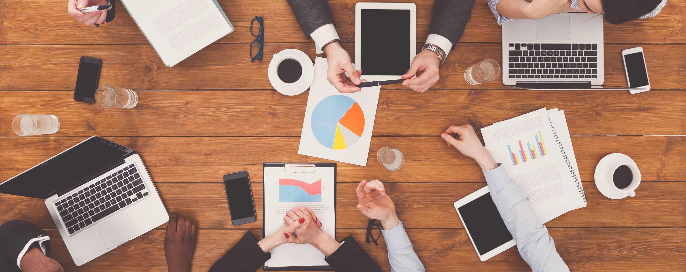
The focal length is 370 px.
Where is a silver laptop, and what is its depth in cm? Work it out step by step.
Position in the image: (556, 52)
Edge pixels: (503, 52), (620, 67)
Size in pixels = sqrt((620 - 503)^2 + (67 - 52)^2) = 118 px
Actual size ≈ 34.9 cm
Distance from the camera = focal length * actual size / size in pixels = 370 * 34.9 / 118 = 109.4 cm
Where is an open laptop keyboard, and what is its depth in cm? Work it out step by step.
Position in the image: (101, 198)
Edge pixels: (62, 219), (140, 178)
Size in pixels = sqrt((140 - 62)^2 + (219 - 178)^2) = 88 px
Actual size ≈ 25.8 cm
Distance from the camera = focal length * actual size / size in pixels = 370 * 25.8 / 88 = 108.5 cm
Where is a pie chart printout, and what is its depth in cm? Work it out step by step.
Position in the image: (337, 121)
Edge pixels: (335, 148), (340, 95)
Size in pixels = sqrt((340 - 335)^2 + (148 - 95)^2) = 53 px
Actual size ≈ 16.0 cm
Distance from the camera = focal length * actual size / size in pixels = 370 * 16.0 / 53 = 111.7 cm
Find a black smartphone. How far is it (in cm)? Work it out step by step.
Position in the image: (239, 198)
Edge pixels: (235, 173), (245, 222)
Size in pixels = sqrt((245 - 235)^2 + (222 - 173)^2) = 50 px
Actual size ≈ 15.2 cm
Distance from the camera = focal length * actual size / size in pixels = 370 * 15.2 / 50 = 112.5 cm
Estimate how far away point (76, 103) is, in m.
1.116
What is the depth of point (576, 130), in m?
1.123
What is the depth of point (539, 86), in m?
1.094
